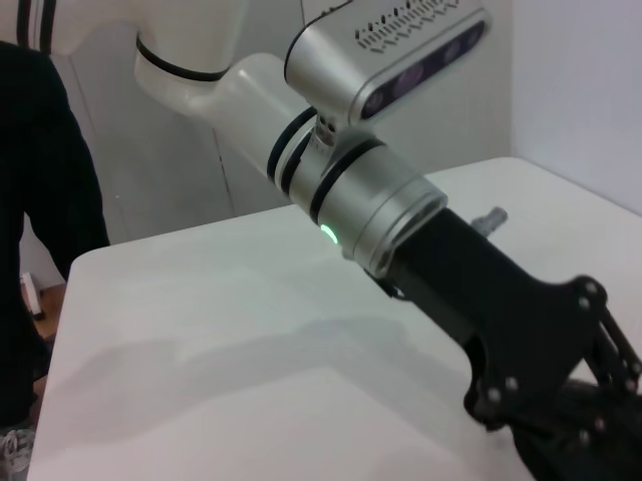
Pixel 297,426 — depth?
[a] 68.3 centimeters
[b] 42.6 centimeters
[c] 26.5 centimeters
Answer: b
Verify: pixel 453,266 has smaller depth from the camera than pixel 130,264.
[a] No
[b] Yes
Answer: b
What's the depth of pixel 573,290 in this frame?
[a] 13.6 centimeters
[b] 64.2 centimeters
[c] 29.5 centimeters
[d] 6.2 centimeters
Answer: c
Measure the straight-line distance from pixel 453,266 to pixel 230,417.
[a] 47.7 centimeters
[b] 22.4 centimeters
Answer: b
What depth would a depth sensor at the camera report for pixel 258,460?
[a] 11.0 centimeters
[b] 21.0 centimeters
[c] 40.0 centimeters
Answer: c
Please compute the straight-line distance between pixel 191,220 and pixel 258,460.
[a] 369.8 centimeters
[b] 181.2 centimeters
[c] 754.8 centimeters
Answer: b
